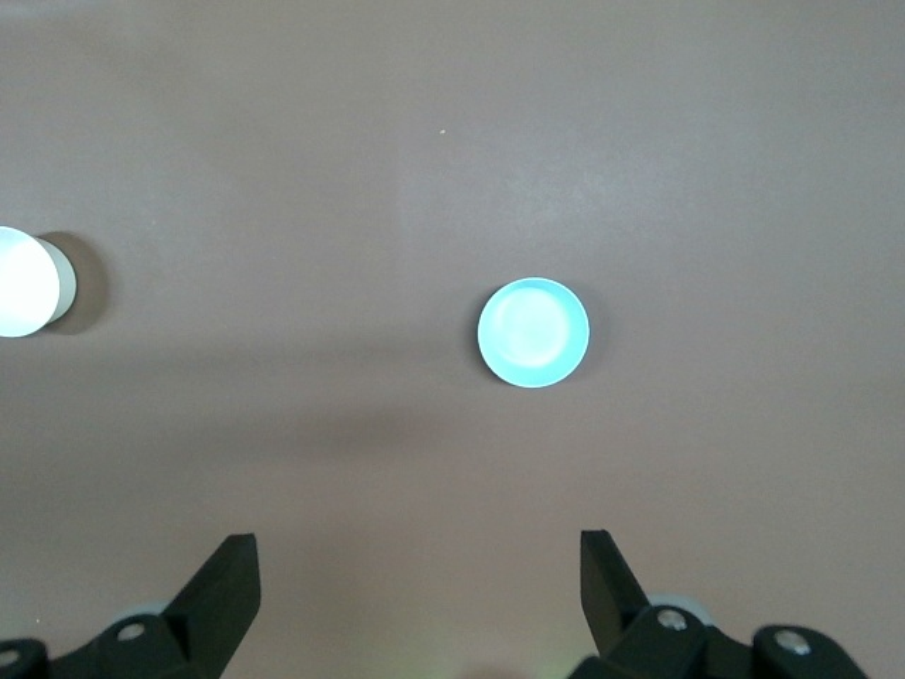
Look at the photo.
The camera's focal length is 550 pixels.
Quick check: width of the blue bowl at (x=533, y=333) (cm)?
12.4 cm
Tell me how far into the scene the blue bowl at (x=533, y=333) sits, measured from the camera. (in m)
0.627 m
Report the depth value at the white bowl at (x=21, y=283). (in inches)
23.8 in
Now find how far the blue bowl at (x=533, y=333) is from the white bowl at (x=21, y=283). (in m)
0.577 m
